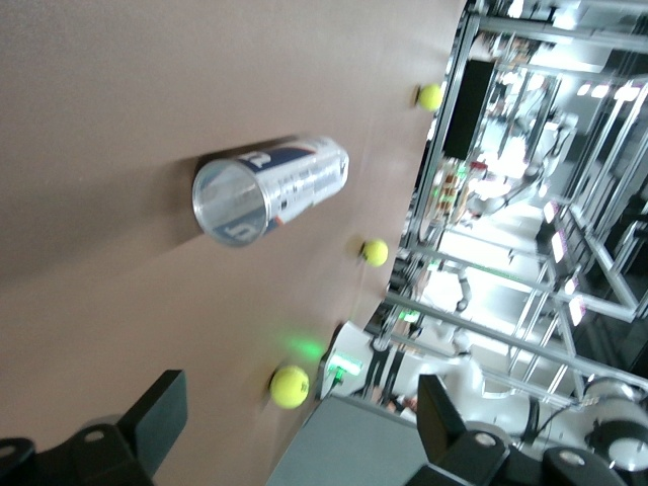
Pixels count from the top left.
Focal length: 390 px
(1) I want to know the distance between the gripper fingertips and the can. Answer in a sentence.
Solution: I'd put it at 20.4 centimeters.
